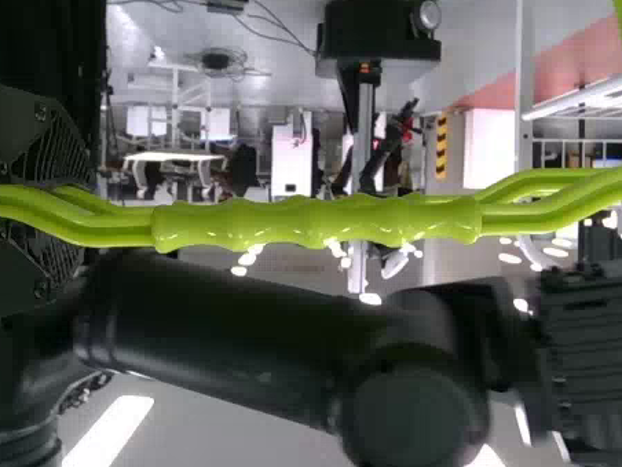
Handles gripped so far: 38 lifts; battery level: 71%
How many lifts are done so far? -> 38 lifts have been done so far.
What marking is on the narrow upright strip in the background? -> Yellow and black stripes
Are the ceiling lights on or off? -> The ceiling lights are on.
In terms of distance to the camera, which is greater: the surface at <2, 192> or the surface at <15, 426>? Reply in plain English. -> Probably the surface at <15, 426>.
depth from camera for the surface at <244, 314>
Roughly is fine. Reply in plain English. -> The camera is 30 centimetres from the surface at <244, 314>.
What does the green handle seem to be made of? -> Shiny plastic
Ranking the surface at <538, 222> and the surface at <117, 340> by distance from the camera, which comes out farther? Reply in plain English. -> The surface at <117, 340> is more distant.
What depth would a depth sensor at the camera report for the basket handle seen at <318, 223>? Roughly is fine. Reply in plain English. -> Maybe 16 centimetres.
